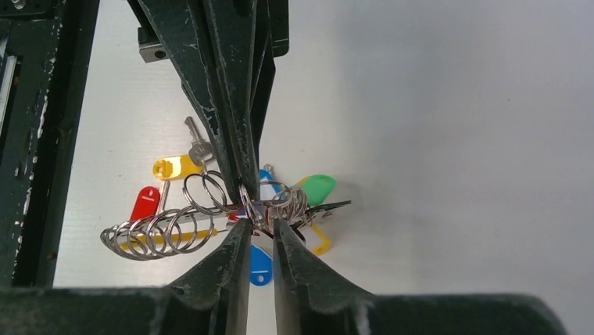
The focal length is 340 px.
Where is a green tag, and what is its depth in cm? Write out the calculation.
Position in the image: (319, 184)
Edge pixels: (314, 175), (325, 199)
Apparent size = sqrt((325 - 314)**2 + (199 - 175)**2) = 26 px
True size ~ 2.4 cm
Depth = focal length * true size / apparent size = 340 * 2.4 / 26 = 31.4 cm
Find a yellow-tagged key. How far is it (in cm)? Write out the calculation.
Position in the image: (173, 167)
Edge pixels: (152, 170), (196, 164)
Apparent size = sqrt((196 - 152)**2 + (170 - 164)**2) = 44 px
True size ~ 4.3 cm
Depth = focal length * true size / apparent size = 340 * 4.3 / 44 = 33.2 cm
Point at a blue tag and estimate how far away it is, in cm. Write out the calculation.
Position in the image: (261, 261)
Edge pixels: (261, 250), (261, 285)
Apparent size = 285 - 250 = 35 px
True size ~ 3.0 cm
Depth = focal length * true size / apparent size = 340 * 3.0 / 35 = 29.1 cm
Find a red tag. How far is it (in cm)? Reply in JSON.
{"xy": [146, 205], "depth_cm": 31.5}
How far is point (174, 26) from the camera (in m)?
0.124
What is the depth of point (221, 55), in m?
0.128
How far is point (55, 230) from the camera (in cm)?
33.8
